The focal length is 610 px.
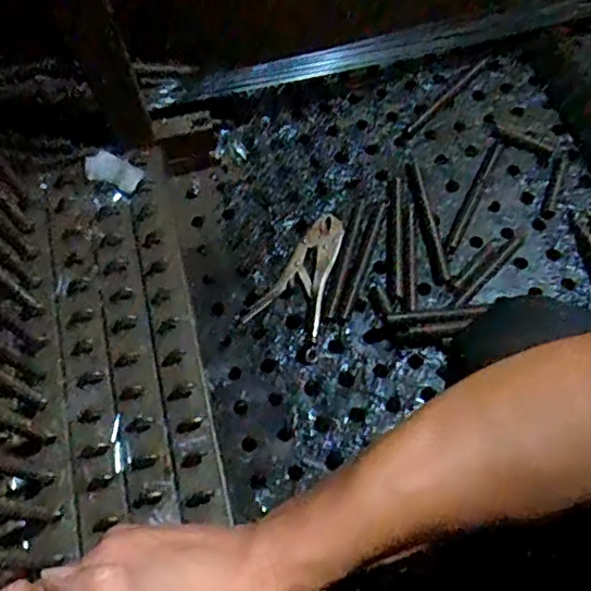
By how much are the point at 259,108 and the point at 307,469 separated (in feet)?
1.95

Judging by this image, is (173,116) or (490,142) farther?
(490,142)

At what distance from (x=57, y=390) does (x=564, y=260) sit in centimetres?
73.4

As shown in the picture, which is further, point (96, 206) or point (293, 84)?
point (293, 84)

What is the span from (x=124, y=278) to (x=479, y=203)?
22.07 inches

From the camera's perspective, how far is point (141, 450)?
0.73 m

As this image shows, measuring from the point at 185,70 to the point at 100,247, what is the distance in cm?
34.0

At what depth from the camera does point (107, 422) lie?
2.421 feet

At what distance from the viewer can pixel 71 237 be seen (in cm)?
87.8

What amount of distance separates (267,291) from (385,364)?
20.2 cm

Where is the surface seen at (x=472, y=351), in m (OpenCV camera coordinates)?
(0.248, 0.079, 0.861)

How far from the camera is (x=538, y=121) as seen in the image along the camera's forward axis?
1024 millimetres

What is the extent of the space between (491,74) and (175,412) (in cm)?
73.5

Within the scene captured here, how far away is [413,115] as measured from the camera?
3.358 feet

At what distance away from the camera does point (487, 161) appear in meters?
1.01

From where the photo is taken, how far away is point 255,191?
3.245ft

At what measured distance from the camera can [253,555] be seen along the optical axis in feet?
1.03

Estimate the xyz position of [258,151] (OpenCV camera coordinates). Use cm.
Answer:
(-6.3, -24.0, 102.1)

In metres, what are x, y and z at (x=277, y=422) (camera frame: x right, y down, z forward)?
(-0.025, 0.174, 0.840)

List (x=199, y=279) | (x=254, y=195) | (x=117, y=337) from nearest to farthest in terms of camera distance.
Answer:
(x=117, y=337) < (x=199, y=279) < (x=254, y=195)

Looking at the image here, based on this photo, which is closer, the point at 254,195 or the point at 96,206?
the point at 96,206

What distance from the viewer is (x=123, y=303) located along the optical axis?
0.81 meters

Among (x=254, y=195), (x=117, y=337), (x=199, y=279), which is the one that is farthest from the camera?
(x=254, y=195)
